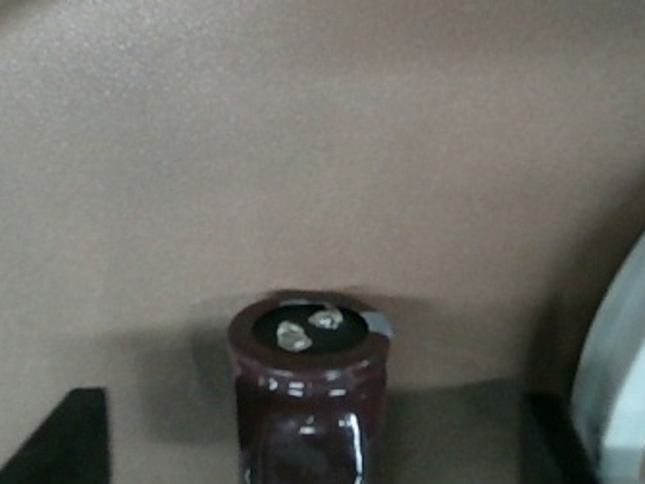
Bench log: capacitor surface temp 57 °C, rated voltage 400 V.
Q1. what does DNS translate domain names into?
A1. IP addresses

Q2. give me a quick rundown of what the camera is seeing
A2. A shiny dark maroon cylinder, which looks like a capacitor, stands on end with two silvery terminals showing on its dark top. Behind it is a plain beige-brown surface with some shadows. Black shapes, probably gripper fingers, poke in at the lower left and right, and part of a pale rounded object shows at the right edge.

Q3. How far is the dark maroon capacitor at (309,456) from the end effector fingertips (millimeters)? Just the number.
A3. 37

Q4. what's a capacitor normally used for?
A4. It stores and releases electrical charge in a circuit, for example to smooth a power supply.

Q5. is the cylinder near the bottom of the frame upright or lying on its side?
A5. Upright

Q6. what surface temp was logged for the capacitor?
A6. The logged surface temperature is 57 °C.

